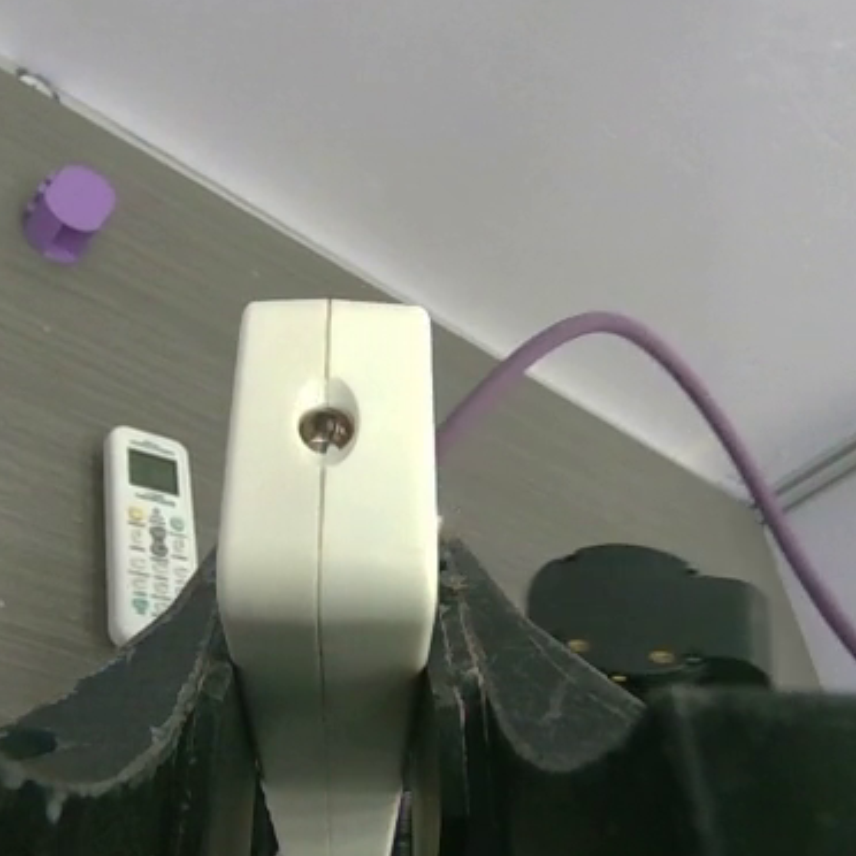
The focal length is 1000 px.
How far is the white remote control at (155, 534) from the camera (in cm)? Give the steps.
Physical size ~ 4.9 cm
Edge pixels: (107, 536), (195, 534)
Size in the image = sqrt((195 - 107)**2 + (536 - 534)**2) = 88 px
Distance = focal length * physical size / size in the image = 1000 * 4.9 / 88 = 55.7 cm
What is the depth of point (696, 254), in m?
0.907
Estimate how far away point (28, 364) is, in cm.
56.6
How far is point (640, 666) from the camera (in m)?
0.258
